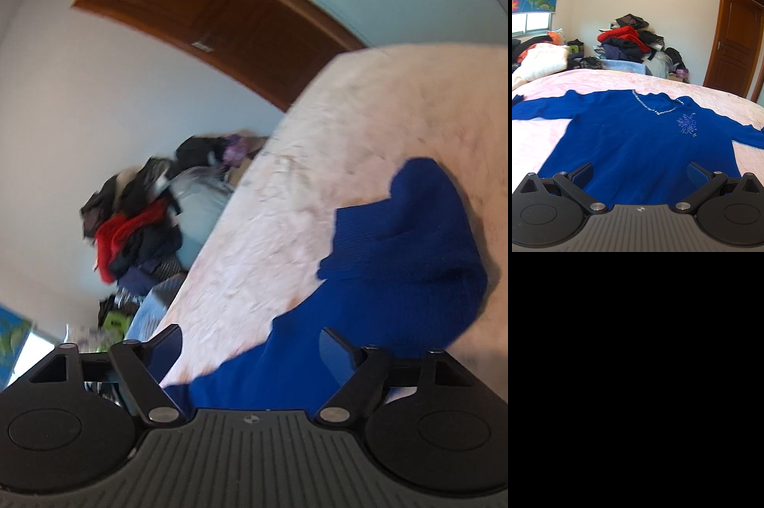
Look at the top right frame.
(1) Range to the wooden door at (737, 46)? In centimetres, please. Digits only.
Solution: 179.7
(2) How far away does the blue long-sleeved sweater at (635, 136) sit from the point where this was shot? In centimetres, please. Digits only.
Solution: 33.6
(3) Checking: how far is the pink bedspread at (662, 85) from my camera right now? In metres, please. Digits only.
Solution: 0.665
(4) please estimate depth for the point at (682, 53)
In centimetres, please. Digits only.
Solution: 215.1
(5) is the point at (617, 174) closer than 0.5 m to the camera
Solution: yep
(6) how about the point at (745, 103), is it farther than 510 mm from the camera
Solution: yep
